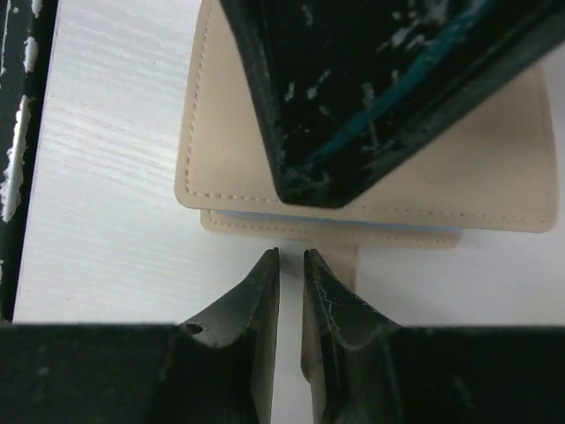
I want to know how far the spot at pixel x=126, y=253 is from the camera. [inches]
5.9 in
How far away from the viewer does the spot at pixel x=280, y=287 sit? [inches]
6.1 in
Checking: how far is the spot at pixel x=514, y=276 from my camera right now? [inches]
6.2 in
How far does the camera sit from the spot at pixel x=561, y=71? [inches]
5.5 in
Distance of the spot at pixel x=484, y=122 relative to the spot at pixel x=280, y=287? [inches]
3.7 in
